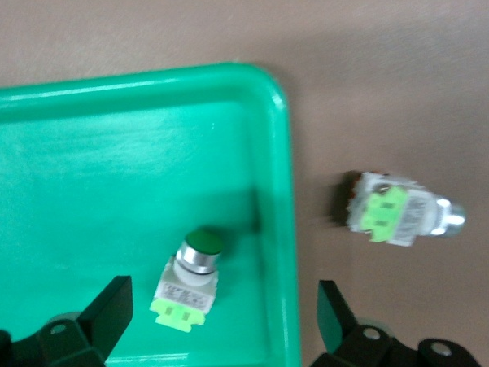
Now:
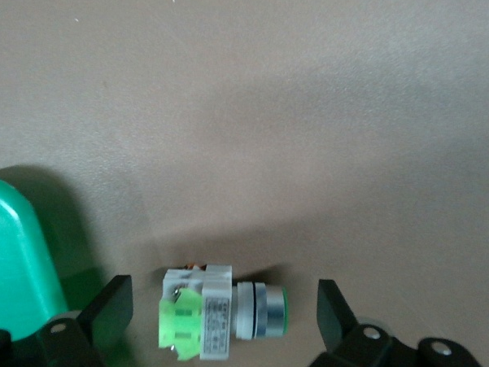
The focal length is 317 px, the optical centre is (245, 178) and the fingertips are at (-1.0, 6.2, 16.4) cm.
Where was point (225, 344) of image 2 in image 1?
[411, 235]
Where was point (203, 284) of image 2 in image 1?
[404, 186]
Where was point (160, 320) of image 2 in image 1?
[367, 208]
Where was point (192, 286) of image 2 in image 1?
[396, 186]
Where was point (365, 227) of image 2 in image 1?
out of view
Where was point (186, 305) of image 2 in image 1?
[393, 200]
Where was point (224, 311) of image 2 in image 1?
[421, 209]
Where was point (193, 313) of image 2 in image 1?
[395, 207]
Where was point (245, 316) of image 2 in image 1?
[429, 217]
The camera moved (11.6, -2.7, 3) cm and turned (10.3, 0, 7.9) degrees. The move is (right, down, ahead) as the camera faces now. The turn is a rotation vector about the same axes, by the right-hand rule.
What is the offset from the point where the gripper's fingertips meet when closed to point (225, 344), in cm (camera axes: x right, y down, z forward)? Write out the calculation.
Match in image 1: (411, 235)
Lens distortion: small
With the camera's turn undone = (411, 235) rotated by (-10.3, 0, -7.9) degrees = (429, 271)
Disparity in x = 429 - 225 = 204 px
Pixels from centre = 429 - 245 = 184 px
Depth = (focal length * move right - pixels from centre * move ahead) / disparity = (317 * 11.6 - 184 * 3) / 204 = (3677.2 - 552) / 204 = 3125.2 / 204 = 15.3 cm
Right of the camera = (x - centre x) * depth / focal length = (225 - 245) * 15.3 / 317 = -1.0 cm
Down from the camera = (y - centre y) * depth / focal length = (344 - 178) * 15.3 / 317 = 8.0 cm
From the fingertips = (right, down, depth) - fingertips = (-1.0, 8.0, 15.3) - (-1.0, 6.2, 16.4) = (0.0, 1.8, -1.1) cm
Between the fingers? maybe
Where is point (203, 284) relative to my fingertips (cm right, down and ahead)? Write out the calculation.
Match in image 1: (404, 186)
Lens distortion: small
With the camera's turn undone = (404, 186) rotated by (-10.3, 0, -7.9) degrees = (410, 221)
Disparity in x = 410 - 203 = 207 px
Pixels from centre = 410 - 245 = 165 px
Depth = (focal length * move right - pixels from centre * move ahead) / disparity = (317 * 11.6 - 165 * 3) / 207 = (3677.2 - 495) / 207 = 3182.2 / 207 = 15.4 cm
Right of the camera = (x - centre x) * depth / focal length = (203 - 245) * 15.4 / 317 = -2.0 cm
Down from the camera = (y - centre y) * depth / focal length = (284 - 178) * 15.4 / 317 = 5.1 cm
From the fingertips = (right, down, depth) - fingertips = (-2.0, 5.1, 15.4) - (-1.0, 6.2, 16.4) = (-1.0, -1.1, -1.0) cm
Between the fingers? maybe
